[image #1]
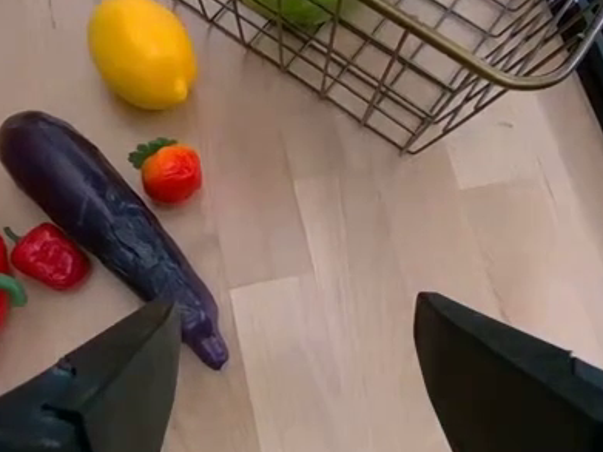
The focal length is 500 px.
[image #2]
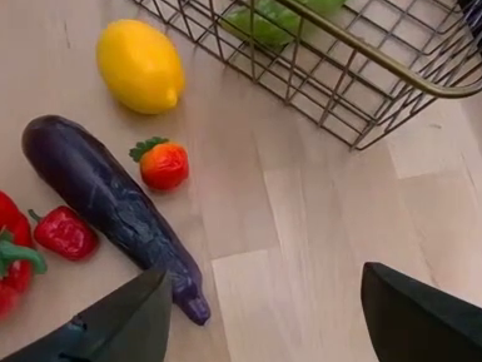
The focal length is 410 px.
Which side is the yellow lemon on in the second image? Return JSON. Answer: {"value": "left"}
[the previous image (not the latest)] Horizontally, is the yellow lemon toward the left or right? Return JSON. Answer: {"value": "left"}
